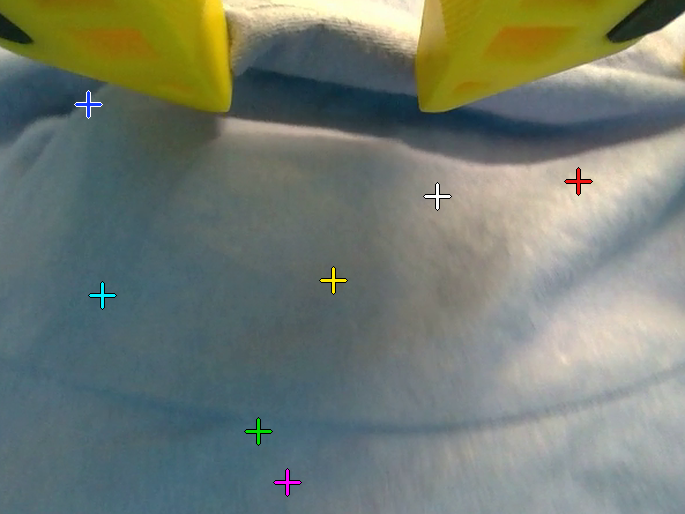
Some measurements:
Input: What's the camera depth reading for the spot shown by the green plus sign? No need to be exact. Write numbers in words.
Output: Seven centimetres
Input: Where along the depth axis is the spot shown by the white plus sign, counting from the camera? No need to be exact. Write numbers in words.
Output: Ten centimetres
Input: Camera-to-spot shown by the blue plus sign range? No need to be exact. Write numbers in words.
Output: Nine centimetres
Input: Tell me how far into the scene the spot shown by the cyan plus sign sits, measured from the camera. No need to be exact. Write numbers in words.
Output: Seven centimetres
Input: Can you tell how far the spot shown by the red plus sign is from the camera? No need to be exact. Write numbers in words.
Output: Eleven centimetres
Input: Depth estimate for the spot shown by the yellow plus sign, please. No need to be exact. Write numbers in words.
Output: Nine centimetres
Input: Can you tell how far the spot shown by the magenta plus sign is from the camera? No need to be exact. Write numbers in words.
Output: Seven centimetres
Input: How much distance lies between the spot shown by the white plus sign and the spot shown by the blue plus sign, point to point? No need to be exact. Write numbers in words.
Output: Seven centimetres
